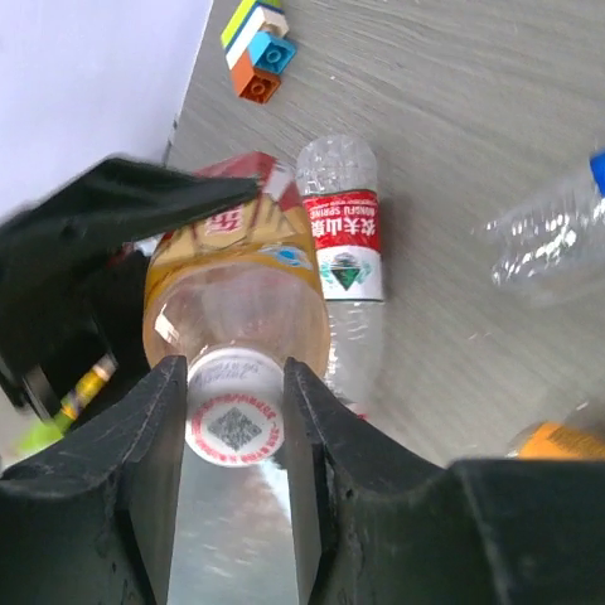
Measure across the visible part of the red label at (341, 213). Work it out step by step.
True span ≈ 3.9 cm
Opposite edges: (341, 194), (343, 245)
Span in pixels = √((343 − 341)² + (245 − 194)²) = 51 px
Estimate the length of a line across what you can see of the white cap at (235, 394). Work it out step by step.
True span ≈ 3.1 cm
Opposite edges: (235, 347), (235, 465)
Span in pixels = 465 − 347 = 118 px
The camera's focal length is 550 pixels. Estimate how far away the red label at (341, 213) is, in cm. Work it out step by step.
Depth = focal length × true span / span in pixels = 550 × 3.9 / 51 = 42.1 cm
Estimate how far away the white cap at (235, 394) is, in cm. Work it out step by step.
Depth = focal length × true span / span in pixels = 550 × 3.1 / 118 = 14.4 cm
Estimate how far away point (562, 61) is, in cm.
31.6
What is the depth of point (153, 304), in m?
0.188
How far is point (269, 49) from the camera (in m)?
0.516
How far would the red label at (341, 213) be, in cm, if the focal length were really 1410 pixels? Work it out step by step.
Depth = focal length × true span / span in pixels = 1410 × 3.9 / 51 = 107.8 cm
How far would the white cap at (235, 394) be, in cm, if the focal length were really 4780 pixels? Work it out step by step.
Depth = focal length × true span / span in pixels = 4780 × 3.1 / 118 = 125.6 cm
